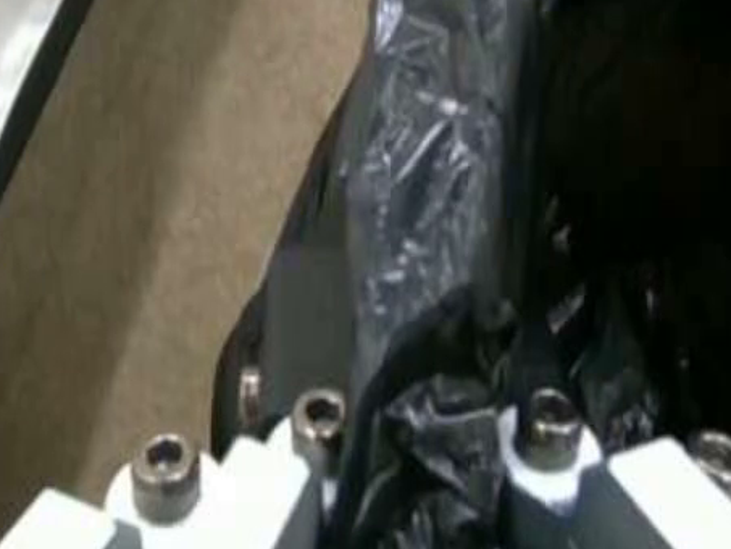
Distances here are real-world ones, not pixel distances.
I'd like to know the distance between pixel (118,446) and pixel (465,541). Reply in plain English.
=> Approximately 18.8 in.
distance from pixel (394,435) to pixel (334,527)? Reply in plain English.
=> 0.4 in or so.
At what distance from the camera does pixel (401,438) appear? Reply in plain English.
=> 3.9 in, roughly.
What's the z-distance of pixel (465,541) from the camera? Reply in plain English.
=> Looks like 3.8 in.
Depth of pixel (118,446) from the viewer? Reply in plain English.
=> 21.0 in or so.
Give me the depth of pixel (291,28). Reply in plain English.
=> Pixel (291,28) sits about 27.8 in away.
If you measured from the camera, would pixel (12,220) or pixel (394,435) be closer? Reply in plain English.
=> Looks like pixel (394,435).
